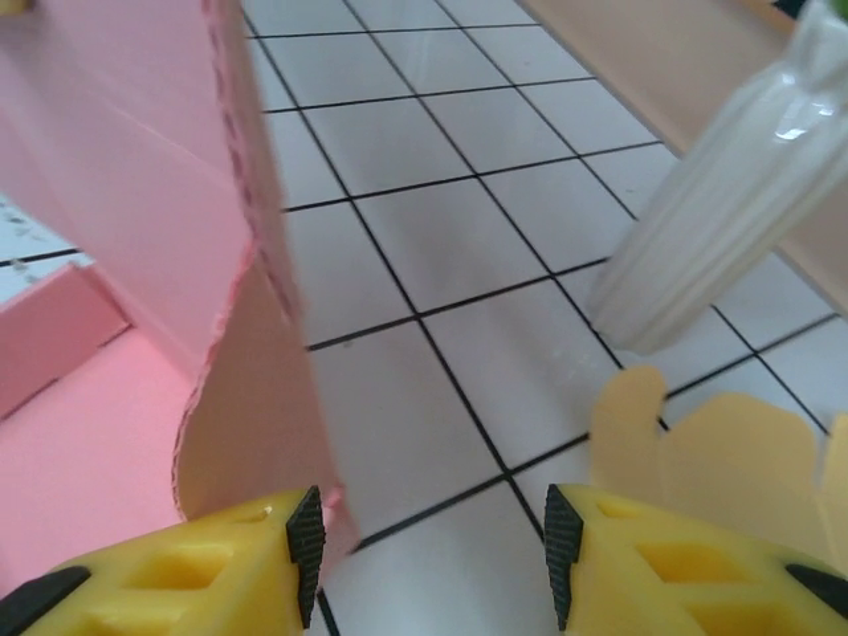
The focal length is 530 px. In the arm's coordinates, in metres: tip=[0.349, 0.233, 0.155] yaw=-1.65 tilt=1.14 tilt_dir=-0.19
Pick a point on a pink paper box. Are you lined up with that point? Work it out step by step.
Pink paper box: at (160, 403)
Where the gripper would land if lowered straight down: (348, 633)
Gap right in the picture ≈ -0.091 m
Gap up in the picture ≈ 0.084 m
Picture right, in the arm's axes = (cos(yaw), sin(yaw)) = (cos(-1.65), sin(-1.65)) = (-0.079, -0.997)
Picture up, in the arm's axes = (-sin(yaw), cos(yaw)) = (0.997, -0.079)
Move = gap right × picture right + gap up × picture up = -0.091 × (-0.079, -0.997) + 0.084 × (0.997, -0.079) = (0.091, 0.084) m
Goal = tip + move = (0.349, 0.233) + (0.091, 0.084) = (0.440, 0.317) m
Distance to move = √(0.091² + 0.084²) = 0.124 m
Lined up (within 0.02 m)? 0.124 ≥ 0.02, so no
